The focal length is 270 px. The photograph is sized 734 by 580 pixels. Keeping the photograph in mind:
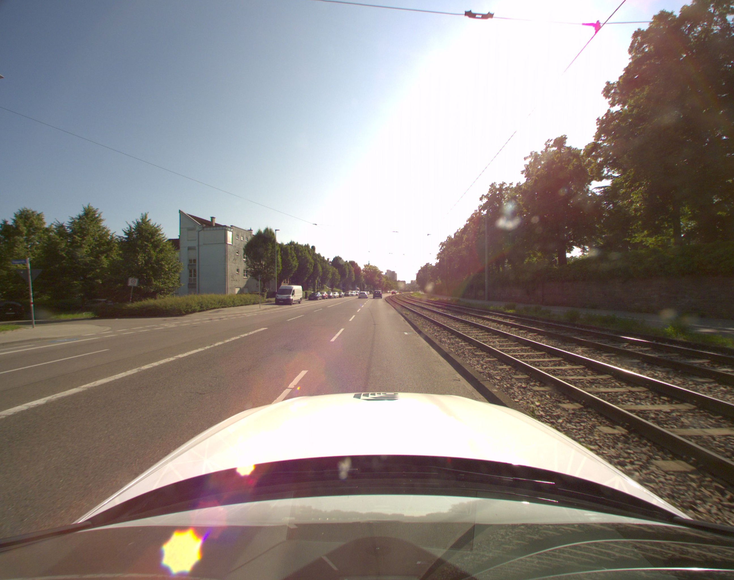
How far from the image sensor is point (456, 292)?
167 ft

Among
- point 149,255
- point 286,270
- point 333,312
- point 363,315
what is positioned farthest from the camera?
point 286,270

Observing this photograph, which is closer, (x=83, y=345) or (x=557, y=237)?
(x=83, y=345)

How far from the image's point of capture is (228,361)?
19.9 feet

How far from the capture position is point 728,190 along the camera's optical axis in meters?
13.7

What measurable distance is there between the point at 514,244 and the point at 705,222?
13.0 m

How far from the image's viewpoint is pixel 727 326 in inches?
360

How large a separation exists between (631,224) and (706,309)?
10373mm

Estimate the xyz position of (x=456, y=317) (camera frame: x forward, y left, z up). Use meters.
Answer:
(16.60, -5.08, -1.71)

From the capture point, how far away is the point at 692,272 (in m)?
11.8

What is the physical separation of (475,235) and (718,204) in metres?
22.2

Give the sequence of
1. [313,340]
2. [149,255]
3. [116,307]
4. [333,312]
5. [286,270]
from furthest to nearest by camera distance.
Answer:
[286,270], [149,255], [116,307], [333,312], [313,340]

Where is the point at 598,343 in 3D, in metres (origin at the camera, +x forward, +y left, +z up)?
(8.09, -6.66, -1.61)

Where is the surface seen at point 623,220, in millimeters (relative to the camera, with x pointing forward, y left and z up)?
(19808, -18169, 4822)

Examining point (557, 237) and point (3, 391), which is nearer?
point (3, 391)

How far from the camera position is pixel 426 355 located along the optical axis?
649cm

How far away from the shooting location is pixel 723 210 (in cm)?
1619

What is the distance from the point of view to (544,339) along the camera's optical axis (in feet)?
28.7

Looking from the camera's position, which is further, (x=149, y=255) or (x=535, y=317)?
(x=149, y=255)

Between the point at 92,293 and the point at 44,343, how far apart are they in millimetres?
22555

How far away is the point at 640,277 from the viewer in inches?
549

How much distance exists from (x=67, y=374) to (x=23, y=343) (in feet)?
25.4

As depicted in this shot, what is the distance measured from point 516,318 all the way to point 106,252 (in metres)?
37.2
